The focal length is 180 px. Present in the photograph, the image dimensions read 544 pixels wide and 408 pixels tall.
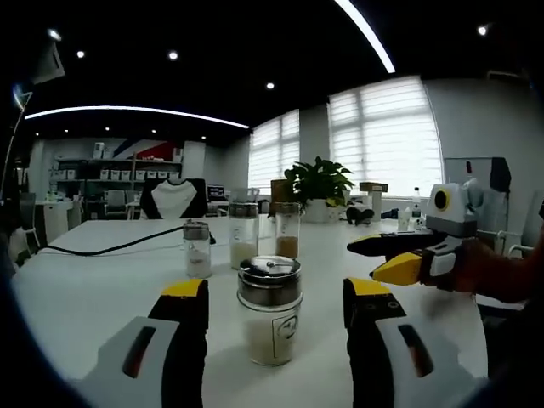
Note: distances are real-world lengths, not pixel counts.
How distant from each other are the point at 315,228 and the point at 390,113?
2235 mm

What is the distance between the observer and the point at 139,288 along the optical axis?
0.180 metres

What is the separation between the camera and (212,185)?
321.4cm

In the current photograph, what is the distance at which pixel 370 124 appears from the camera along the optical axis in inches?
84.75

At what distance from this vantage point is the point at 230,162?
5.123 m

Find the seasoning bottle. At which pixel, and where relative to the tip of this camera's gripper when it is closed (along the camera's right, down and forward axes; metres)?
(270, 314), offset (-0.002, 0.020, -0.028)

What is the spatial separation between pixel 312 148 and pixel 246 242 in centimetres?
288.0

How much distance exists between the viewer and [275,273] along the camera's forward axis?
0.105m

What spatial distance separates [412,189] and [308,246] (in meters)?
2.044

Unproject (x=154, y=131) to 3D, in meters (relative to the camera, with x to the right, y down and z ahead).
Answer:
(-3.439, -1.991, 3.824)

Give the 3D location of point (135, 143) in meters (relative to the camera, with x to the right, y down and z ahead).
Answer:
(-3.995, -1.674, 3.642)

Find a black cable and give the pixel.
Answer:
[107,250]

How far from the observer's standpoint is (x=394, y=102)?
1814mm

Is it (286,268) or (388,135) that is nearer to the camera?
(286,268)

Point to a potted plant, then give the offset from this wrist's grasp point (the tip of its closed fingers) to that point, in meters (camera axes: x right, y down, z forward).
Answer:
(320, 179), offset (0.228, -0.173, 0.806)

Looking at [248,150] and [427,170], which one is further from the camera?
[248,150]

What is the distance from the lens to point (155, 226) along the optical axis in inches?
26.12

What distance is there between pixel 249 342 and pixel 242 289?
0.048 meters

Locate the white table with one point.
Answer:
(85,289)

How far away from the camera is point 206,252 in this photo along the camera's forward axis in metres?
0.264

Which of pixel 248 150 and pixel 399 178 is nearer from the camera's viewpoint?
pixel 399 178
